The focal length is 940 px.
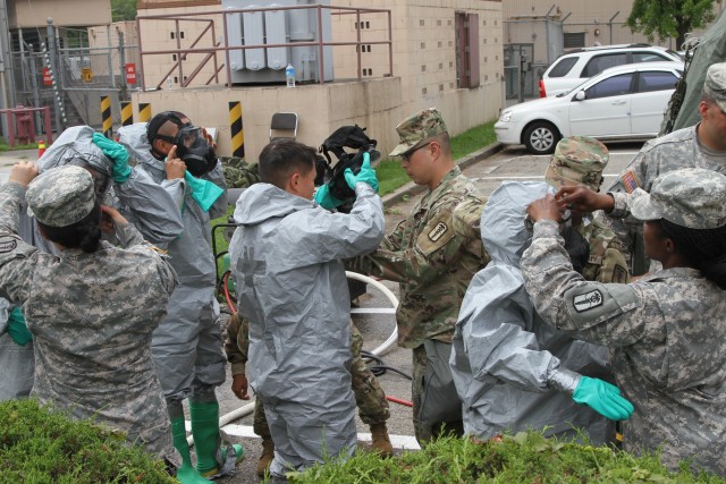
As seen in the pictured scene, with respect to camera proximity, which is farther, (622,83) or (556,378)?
(622,83)

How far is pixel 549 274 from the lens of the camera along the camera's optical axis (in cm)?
314

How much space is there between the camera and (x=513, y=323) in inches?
134

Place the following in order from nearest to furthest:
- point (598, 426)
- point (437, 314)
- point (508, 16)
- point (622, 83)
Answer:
1. point (598, 426)
2. point (437, 314)
3. point (622, 83)
4. point (508, 16)

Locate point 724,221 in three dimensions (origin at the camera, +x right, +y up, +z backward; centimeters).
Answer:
(114, 6, -297)

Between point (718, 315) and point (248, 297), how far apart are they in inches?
81.0

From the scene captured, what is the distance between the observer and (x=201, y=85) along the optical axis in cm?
1803

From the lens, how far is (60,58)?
23828mm

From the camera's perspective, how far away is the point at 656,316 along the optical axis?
3.02 meters

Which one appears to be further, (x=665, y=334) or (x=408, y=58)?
(x=408, y=58)

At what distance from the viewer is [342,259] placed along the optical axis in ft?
13.8

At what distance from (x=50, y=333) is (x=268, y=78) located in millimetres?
11725

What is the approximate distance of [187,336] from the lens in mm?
4879

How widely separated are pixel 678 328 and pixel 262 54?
1237 centimetres

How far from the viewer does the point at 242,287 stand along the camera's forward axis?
4301mm

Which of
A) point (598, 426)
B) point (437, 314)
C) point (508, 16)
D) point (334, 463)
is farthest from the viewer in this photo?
point (508, 16)

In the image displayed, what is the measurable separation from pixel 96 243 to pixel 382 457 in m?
1.93

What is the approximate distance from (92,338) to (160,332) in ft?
3.90

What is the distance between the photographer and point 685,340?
303 cm

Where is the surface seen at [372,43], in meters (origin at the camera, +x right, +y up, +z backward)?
(0.16, 3.36, -16.00)

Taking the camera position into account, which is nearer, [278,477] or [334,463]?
[334,463]

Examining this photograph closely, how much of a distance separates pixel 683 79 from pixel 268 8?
9.17 meters

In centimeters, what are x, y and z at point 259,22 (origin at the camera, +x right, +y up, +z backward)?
(-159, 337, -1445)
